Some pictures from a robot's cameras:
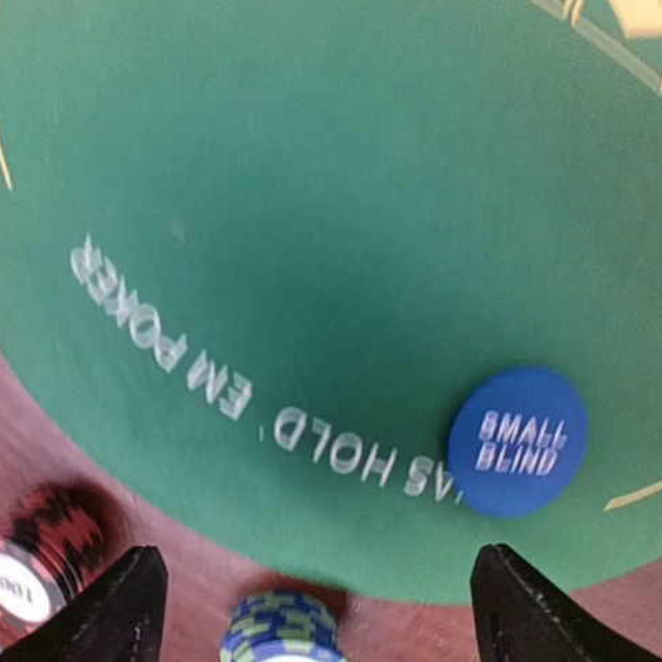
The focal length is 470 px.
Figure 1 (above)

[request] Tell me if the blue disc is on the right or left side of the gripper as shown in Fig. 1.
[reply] Right
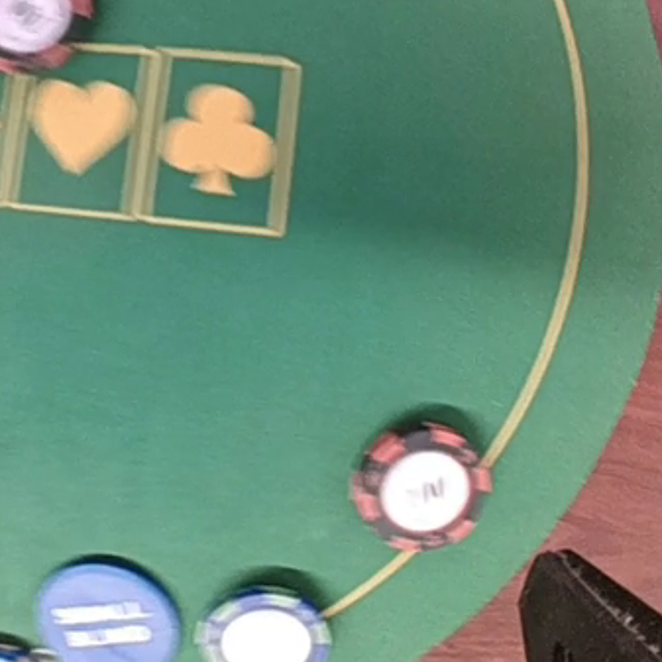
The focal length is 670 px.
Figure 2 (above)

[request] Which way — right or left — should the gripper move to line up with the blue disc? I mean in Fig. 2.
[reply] Left
